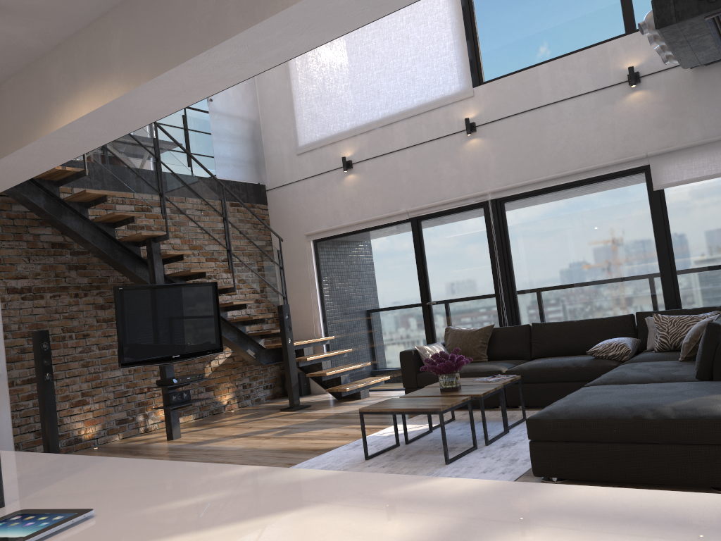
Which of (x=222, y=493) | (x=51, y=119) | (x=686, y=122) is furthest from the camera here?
(x=686, y=122)

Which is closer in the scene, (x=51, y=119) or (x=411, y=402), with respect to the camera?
(x=51, y=119)

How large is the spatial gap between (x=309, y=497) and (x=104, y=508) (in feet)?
1.32

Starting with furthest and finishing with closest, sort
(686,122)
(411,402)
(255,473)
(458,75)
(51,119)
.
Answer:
(458,75) > (686,122) > (411,402) > (51,119) > (255,473)

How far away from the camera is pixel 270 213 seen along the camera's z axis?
28.7 ft

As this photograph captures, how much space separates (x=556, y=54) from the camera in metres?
6.41

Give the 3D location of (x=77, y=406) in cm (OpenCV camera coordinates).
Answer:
(-281, 125, 618)

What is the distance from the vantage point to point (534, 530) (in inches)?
31.0

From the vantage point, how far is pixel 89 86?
129 inches

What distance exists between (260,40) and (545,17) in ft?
15.6

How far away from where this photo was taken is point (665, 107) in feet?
18.9

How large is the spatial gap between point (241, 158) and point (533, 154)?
3898 mm

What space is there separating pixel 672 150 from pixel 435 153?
2490 mm

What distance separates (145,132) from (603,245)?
4.65 m

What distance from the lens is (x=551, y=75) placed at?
6.37 m

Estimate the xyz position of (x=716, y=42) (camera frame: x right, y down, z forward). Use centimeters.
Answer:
(232, -155, 407)

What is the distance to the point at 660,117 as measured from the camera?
5797mm

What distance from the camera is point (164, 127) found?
25.0ft

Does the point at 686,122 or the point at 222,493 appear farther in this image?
the point at 686,122

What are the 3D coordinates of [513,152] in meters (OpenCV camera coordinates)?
(1.63, -1.36, 6.64)

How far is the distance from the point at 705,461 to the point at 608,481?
0.50 metres

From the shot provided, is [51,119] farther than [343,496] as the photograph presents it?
Yes

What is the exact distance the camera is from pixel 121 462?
1.58 metres
